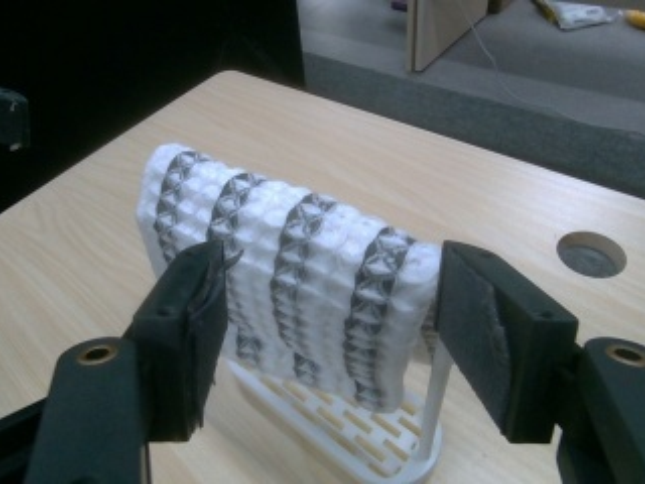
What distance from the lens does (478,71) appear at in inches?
67.08

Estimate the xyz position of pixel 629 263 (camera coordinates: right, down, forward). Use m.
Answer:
(0.240, 0.017, 0.360)

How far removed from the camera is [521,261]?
372mm

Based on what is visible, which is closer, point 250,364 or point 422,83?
point 250,364

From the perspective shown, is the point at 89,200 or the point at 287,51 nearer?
the point at 89,200

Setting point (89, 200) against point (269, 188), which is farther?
point (89, 200)

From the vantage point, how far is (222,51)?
1.474m

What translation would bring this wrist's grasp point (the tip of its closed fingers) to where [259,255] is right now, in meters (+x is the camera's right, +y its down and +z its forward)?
(-0.026, -0.004, 0.056)

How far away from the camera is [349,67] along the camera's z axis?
72.60 inches

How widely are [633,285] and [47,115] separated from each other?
1.245 m

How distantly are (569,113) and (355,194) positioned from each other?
133.9 cm

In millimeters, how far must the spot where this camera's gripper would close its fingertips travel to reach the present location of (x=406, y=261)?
38

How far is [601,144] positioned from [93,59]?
148.3 cm

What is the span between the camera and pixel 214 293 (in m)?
0.083

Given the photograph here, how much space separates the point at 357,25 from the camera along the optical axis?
6.881ft

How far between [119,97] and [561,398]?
4.561 feet

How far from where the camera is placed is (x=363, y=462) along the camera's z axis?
0.263 metres

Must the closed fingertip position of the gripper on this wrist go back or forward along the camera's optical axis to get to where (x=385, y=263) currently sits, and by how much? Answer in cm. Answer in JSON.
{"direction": "forward", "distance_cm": 2.9}

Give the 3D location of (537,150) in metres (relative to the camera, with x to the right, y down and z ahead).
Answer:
(0.656, -0.282, 1.391)

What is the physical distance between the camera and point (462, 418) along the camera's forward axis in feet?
0.971

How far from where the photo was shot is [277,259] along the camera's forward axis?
0.165 meters

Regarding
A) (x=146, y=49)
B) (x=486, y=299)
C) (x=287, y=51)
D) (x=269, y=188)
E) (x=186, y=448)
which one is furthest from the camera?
(x=287, y=51)

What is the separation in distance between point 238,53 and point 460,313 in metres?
1.604

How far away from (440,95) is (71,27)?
1210 millimetres

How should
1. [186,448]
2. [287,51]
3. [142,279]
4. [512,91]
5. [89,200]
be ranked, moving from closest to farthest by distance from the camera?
[186,448], [142,279], [89,200], [287,51], [512,91]

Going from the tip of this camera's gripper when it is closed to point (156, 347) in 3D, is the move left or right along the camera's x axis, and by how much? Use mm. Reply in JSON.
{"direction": "left", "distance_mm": 27}

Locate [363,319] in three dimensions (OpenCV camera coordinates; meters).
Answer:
(0.014, 0.027, 0.155)
